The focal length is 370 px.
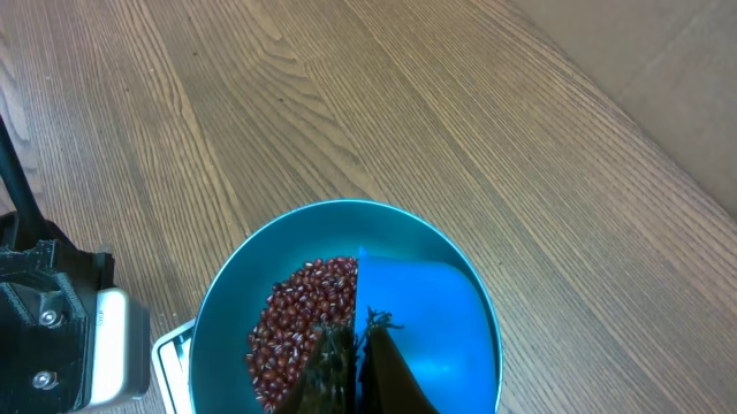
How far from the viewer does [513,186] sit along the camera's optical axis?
1.122 ft

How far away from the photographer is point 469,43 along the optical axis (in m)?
0.412

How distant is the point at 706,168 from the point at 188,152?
1.577 ft

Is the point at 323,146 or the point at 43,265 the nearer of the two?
the point at 43,265

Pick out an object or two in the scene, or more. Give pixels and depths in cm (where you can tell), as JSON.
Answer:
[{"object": "blue scoop", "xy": [419, 304]}, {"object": "bowl", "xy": [225, 328], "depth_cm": 22.7}, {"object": "beans", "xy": [299, 316], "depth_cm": 25.1}]

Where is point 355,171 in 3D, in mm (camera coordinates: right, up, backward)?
(-10, 32, -354)

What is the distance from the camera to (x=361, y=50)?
41.5 cm

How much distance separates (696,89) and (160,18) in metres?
0.556

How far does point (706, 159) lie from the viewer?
32.4cm

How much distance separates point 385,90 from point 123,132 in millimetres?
275

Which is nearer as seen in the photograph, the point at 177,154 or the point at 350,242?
the point at 350,242

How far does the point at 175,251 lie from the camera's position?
331mm

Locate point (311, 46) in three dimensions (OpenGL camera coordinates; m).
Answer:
(-0.061, 0.179, -0.420)

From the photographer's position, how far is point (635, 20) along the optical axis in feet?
1.062

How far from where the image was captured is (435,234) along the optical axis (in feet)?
0.721

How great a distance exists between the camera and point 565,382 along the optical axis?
0.912 ft

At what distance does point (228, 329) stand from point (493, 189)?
0.249 metres

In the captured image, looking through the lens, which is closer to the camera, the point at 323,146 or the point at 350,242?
the point at 350,242
